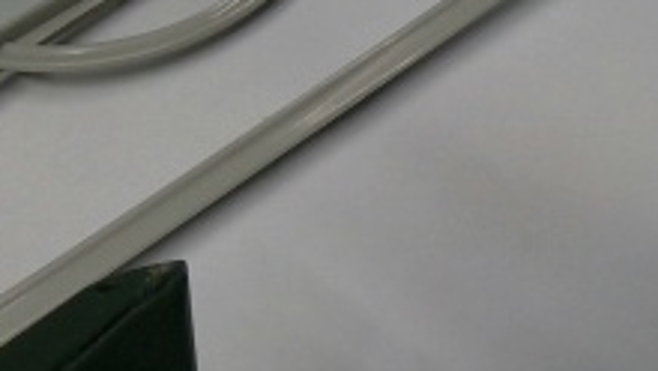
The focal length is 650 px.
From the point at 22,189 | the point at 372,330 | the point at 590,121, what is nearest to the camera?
the point at 372,330

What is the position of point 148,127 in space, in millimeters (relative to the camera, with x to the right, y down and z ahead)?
(-50, -16, 197)

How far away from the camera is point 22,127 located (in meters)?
0.208

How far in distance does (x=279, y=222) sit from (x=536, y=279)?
0.065 m

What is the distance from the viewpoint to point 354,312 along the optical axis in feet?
0.484

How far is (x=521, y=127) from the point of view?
0.554ft

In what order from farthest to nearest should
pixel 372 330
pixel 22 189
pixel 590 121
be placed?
pixel 22 189 > pixel 590 121 > pixel 372 330

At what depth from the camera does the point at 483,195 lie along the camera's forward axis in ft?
0.521

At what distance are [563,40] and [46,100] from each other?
15.4 cm

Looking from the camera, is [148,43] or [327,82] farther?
[148,43]

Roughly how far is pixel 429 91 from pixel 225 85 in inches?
2.37

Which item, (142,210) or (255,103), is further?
(255,103)

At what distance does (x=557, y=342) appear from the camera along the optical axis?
13.2 cm

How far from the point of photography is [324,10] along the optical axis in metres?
0.212

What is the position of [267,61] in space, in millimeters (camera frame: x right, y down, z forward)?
(-17, -37, 203)

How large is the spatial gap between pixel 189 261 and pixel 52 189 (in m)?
0.050

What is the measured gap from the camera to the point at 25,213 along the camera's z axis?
0.188m

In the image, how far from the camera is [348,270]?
0.508 feet

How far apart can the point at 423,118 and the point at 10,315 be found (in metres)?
0.110

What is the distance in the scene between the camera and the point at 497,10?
0.196 m

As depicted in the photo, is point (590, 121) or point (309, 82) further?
point (309, 82)

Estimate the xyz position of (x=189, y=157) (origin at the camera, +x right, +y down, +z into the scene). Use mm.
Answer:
(-37, -7, 187)

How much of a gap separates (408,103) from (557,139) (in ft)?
0.139
